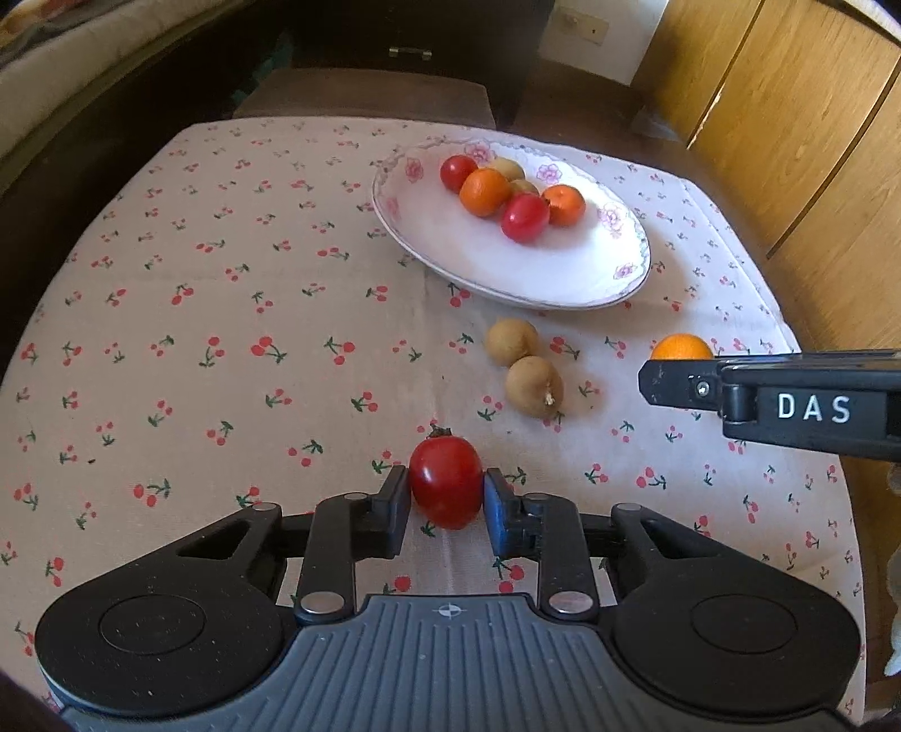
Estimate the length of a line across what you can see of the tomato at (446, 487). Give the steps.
Real size: about 3.8 cm
Endpoints: (446, 429), (446, 529)
Size in pixels = 529 - 429 = 100 px
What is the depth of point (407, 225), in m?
0.249
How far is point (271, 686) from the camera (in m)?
0.041
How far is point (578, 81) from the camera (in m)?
1.068
